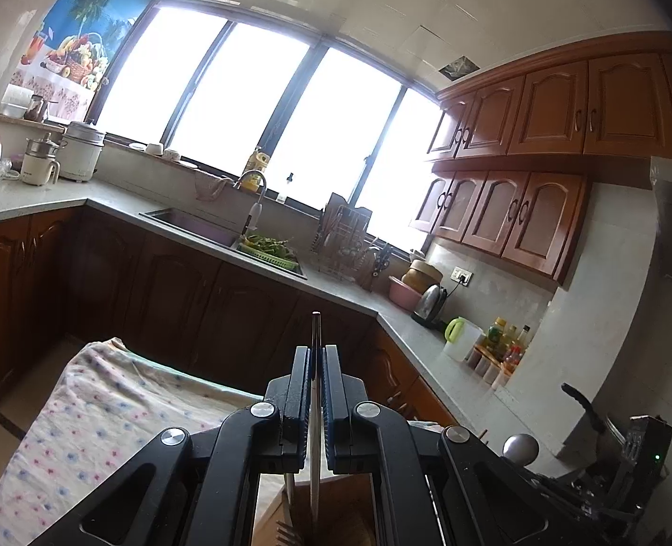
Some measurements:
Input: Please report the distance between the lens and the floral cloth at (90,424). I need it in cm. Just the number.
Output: 23
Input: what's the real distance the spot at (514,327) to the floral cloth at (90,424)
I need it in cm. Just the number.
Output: 147
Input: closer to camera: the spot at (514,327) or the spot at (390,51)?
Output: spot at (514,327)
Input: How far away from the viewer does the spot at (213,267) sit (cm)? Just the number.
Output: 112
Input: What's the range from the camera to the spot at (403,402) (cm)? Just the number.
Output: 91
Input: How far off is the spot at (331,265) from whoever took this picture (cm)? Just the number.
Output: 166
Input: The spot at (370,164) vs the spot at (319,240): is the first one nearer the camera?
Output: No
